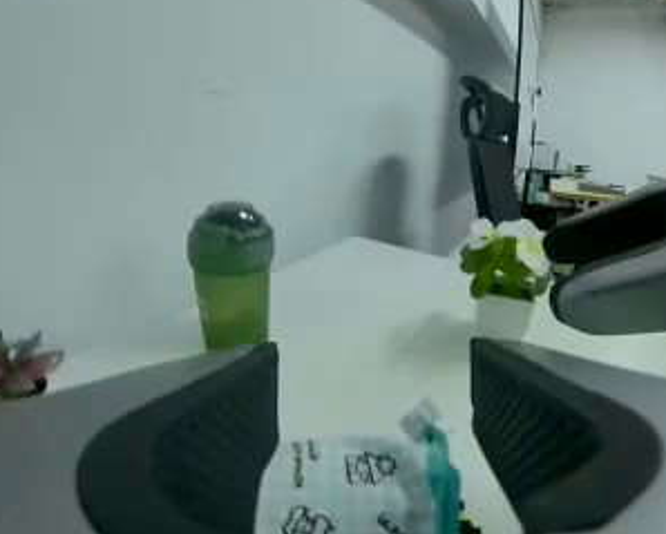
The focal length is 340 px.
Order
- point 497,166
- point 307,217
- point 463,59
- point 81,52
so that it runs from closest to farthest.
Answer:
point 81,52 → point 307,217 → point 497,166 → point 463,59

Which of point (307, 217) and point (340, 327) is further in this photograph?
point (307, 217)

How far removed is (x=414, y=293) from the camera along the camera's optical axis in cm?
51.0

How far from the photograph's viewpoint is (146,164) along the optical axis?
16.59 inches

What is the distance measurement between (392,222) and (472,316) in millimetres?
660

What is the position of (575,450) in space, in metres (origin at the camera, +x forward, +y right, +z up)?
(0.052, 0.042, -0.036)

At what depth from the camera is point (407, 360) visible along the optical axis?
1.204 feet

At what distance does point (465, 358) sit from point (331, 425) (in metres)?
0.168

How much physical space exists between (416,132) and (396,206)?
0.274m

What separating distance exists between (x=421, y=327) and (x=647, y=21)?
5.324 meters

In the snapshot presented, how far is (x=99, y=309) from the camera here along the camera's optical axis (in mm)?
428

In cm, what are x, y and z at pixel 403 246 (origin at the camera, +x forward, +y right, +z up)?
(119.1, 25.0, 6.7)

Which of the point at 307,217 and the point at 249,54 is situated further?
the point at 307,217

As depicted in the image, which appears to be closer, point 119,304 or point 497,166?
point 119,304

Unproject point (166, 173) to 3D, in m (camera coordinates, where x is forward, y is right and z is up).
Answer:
(0.449, -0.240, 0.124)

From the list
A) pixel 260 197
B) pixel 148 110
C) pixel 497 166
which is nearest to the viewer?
pixel 148 110

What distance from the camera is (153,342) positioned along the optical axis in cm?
37.2

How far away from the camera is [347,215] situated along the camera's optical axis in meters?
0.848

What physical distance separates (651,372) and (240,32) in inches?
29.04

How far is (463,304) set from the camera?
0.474m

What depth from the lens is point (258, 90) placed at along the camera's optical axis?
52.2 centimetres

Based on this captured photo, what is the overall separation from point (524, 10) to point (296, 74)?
1.055 metres

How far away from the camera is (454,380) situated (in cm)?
33.3
